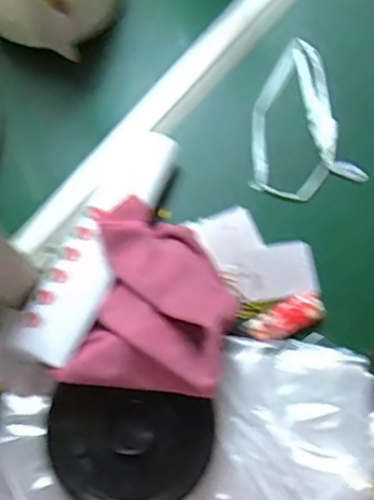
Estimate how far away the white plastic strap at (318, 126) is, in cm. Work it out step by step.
Edges: (298, 37), (298, 202)
Actual size: about 16.3 cm
Apparent size = 202 - 37 = 165 px
Focal length: about 580 px
Distance from the camera = focal length * actual size / apparent size = 580 * 16.3 / 165 = 57.3 cm
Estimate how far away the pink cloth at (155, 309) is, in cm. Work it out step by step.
Edges: (134, 196), (83, 385)
Actual size: about 16.6 cm
Apparent size = sqrt((134 - 83)^2 + (385 - 196)^2) = 196 px
Distance from the camera = focal length * actual size / apparent size = 580 * 16.6 / 196 = 49.1 cm
